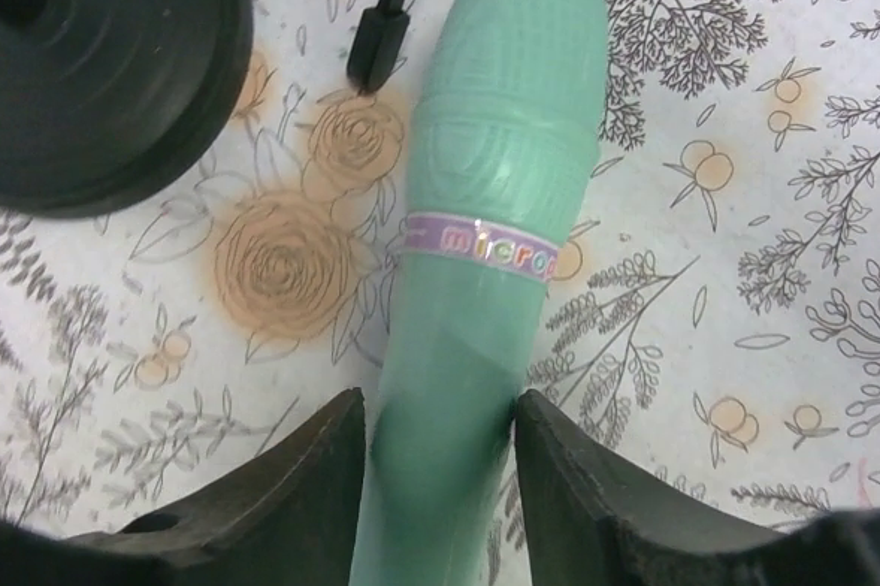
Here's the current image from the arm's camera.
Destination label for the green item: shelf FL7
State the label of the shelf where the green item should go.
Shelf FL7
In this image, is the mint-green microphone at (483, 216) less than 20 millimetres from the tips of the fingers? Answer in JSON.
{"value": false}
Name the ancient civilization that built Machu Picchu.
The Inca civilization built Machu Picchu.
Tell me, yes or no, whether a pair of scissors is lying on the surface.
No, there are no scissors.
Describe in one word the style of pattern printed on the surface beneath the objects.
Floral
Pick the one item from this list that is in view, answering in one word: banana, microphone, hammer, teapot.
Microphone
